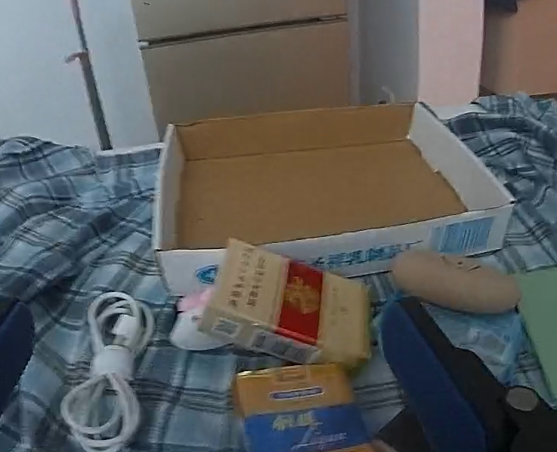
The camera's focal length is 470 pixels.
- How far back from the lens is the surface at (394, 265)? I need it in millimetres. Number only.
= 261
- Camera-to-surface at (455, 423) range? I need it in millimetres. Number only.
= 76
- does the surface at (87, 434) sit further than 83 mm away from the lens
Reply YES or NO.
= YES
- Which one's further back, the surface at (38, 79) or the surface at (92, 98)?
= surface at (38, 79)
